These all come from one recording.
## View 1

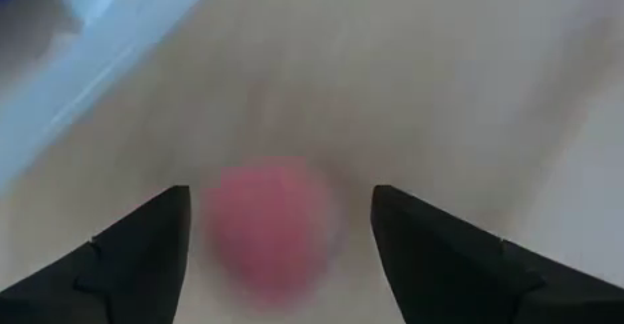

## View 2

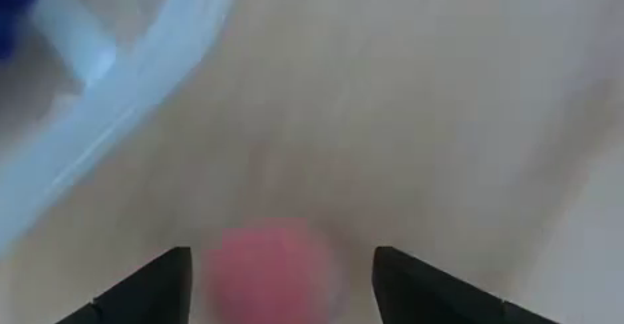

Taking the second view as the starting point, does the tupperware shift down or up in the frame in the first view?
Up
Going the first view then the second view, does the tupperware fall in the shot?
Yes
